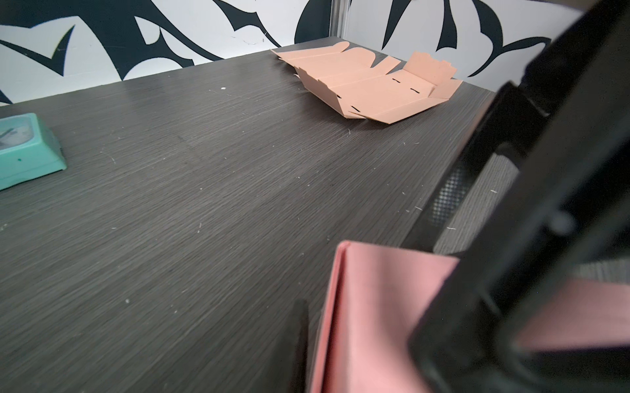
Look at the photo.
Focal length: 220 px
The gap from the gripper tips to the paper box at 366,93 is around thirty-five centimetres.
